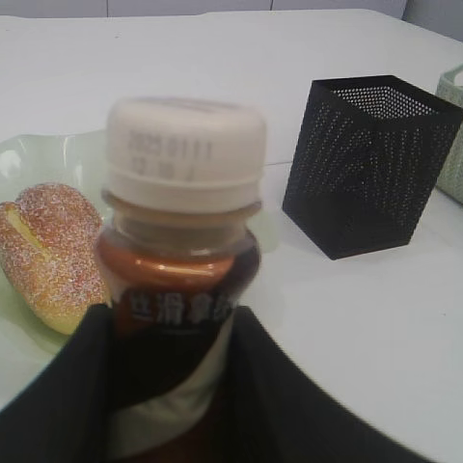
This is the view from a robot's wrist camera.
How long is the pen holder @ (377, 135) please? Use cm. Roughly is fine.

approx. 14 cm

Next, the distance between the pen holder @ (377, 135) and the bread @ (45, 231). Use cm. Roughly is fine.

approx. 20 cm

